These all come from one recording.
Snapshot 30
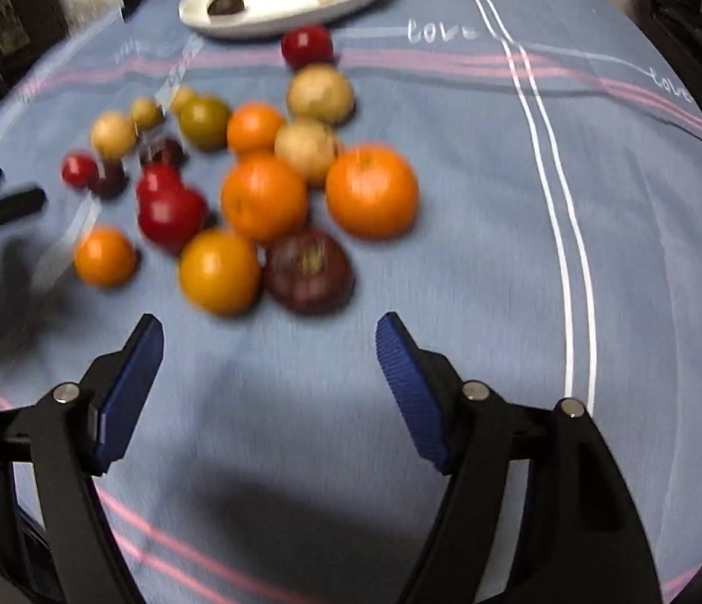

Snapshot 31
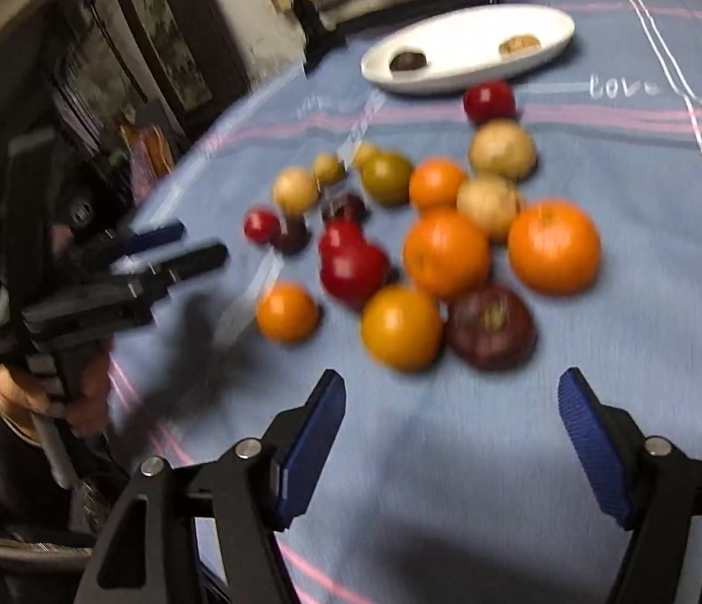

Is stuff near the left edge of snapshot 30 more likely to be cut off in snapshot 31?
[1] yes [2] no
[2] no
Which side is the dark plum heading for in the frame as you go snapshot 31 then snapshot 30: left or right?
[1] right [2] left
[2] left
